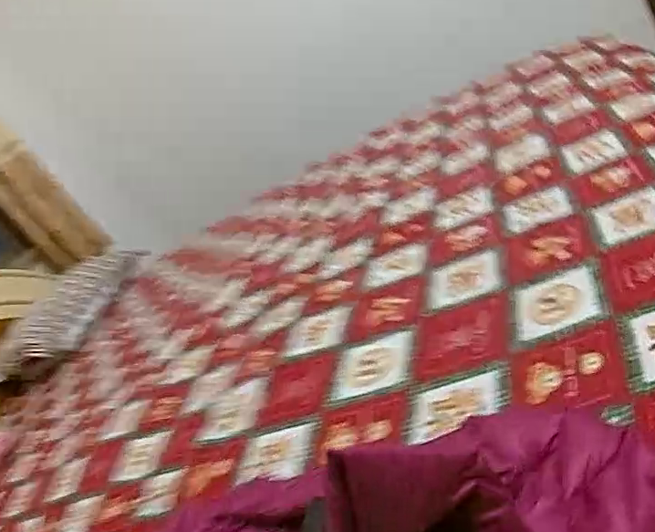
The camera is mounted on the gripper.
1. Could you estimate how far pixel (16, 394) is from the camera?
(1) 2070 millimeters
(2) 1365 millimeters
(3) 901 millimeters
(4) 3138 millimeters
(2) 1365 millimeters
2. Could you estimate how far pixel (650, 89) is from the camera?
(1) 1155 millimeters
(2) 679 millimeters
(2) 679 millimeters
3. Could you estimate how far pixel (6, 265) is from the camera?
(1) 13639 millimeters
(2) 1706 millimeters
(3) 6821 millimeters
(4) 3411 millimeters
(2) 1706 millimeters
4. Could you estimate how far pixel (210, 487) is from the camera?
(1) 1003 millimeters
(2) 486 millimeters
(2) 486 millimeters
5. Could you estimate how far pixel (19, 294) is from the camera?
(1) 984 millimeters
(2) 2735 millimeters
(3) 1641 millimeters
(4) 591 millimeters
(3) 1641 millimeters
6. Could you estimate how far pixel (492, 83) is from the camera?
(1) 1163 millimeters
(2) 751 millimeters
(1) 1163 millimeters
